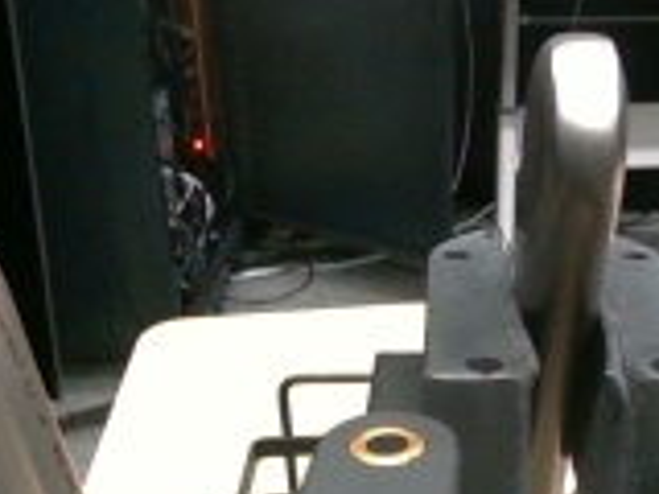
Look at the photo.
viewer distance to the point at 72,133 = 147 centimeters
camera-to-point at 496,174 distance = 203 centimeters
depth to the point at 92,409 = 155 centimeters
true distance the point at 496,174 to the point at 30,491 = 199 centimeters
